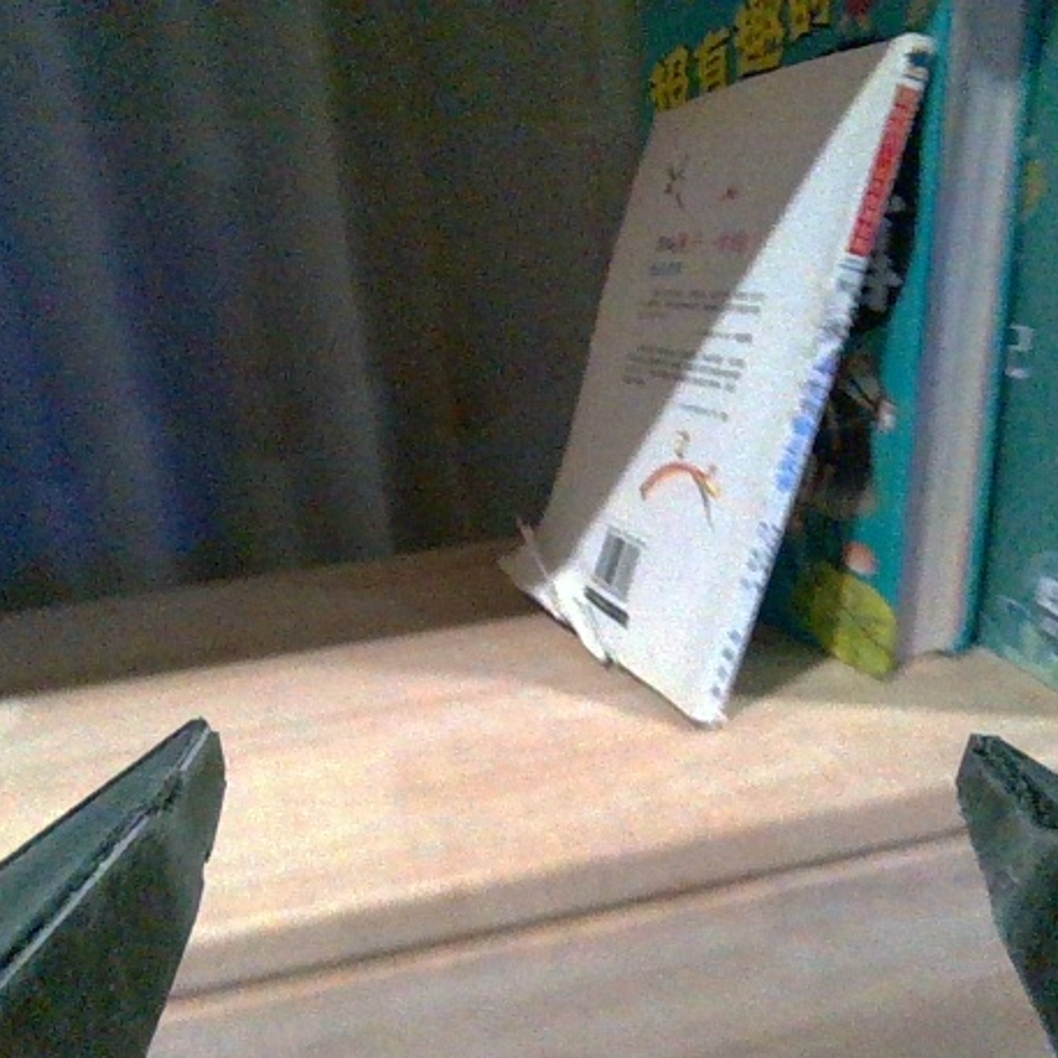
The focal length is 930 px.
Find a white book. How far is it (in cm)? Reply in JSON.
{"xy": [728, 394], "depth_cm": 29.7}
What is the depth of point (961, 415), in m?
0.290
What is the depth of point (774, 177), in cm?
29.0
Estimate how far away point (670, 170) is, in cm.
34.8
